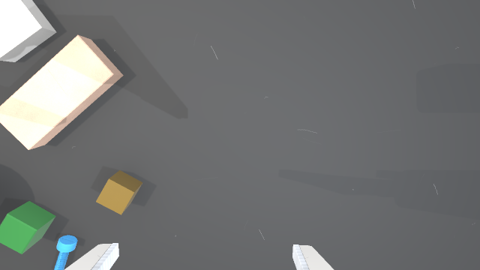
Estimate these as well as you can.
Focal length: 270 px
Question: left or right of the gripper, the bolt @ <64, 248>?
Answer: Left, I think.

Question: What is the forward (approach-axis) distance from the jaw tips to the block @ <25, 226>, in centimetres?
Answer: Something like 11.2cm.

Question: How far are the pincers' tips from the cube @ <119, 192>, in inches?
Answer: It's 5.8in.

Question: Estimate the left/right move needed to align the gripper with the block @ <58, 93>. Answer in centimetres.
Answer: For the block @ <58, 93>: 12.6cm to the left.

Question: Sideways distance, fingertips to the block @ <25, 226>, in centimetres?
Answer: Best guess: 16.3cm to the left.

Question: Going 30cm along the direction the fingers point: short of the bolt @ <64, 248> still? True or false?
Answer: false

